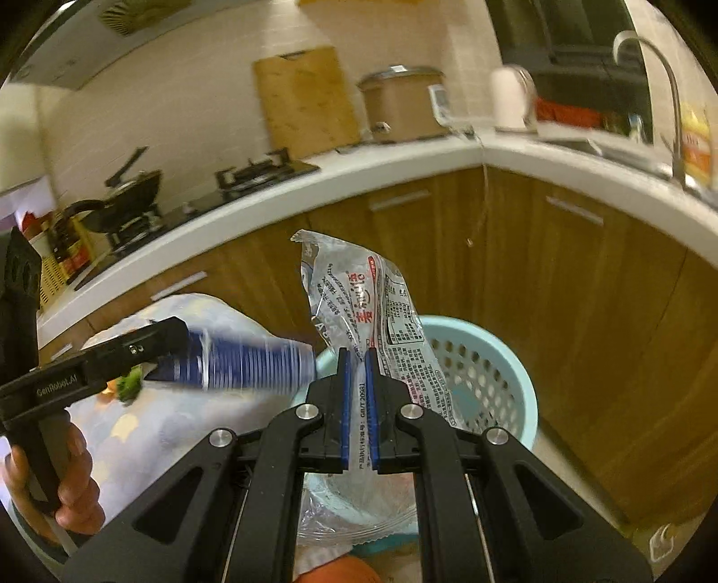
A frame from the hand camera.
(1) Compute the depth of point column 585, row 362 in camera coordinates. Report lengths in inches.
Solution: 18 inches
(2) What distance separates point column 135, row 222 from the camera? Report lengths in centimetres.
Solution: 62 centimetres
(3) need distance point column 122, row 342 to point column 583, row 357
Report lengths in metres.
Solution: 0.75 metres
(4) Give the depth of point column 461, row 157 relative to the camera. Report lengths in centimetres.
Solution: 55 centimetres
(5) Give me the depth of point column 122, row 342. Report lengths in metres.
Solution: 0.10 metres
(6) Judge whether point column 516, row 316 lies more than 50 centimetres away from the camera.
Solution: yes
